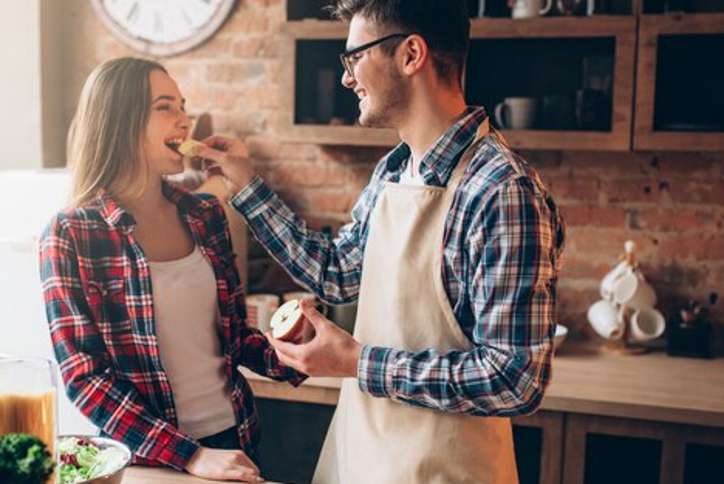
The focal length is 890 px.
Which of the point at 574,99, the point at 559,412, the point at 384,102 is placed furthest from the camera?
the point at 574,99

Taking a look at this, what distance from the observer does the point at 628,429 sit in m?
2.45

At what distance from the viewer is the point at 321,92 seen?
10.3ft

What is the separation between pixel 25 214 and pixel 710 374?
213cm

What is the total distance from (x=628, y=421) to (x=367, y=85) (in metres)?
1.26

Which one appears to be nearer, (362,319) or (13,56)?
(362,319)

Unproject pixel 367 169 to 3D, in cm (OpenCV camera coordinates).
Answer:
(2, -27, 328)

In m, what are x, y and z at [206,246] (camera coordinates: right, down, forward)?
(-0.35, 0.01, 1.99)

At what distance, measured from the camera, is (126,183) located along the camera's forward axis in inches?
76.2

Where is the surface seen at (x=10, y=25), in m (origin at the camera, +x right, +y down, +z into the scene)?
(-1.31, -0.81, 3.31)

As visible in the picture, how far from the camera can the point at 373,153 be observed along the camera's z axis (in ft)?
10.7

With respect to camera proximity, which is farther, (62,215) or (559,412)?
(559,412)

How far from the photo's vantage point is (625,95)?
8.78ft

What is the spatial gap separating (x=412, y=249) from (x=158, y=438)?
588 mm

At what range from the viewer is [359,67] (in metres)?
1.77

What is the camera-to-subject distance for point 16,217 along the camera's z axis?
2.74 meters

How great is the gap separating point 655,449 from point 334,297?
109 cm

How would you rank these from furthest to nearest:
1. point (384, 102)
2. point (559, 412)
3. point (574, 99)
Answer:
point (574, 99) > point (559, 412) > point (384, 102)

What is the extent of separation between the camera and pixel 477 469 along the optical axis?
165cm

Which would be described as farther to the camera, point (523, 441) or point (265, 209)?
point (523, 441)

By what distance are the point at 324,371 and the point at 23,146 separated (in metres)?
2.18

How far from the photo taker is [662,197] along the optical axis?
305cm

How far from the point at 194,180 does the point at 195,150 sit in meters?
0.91
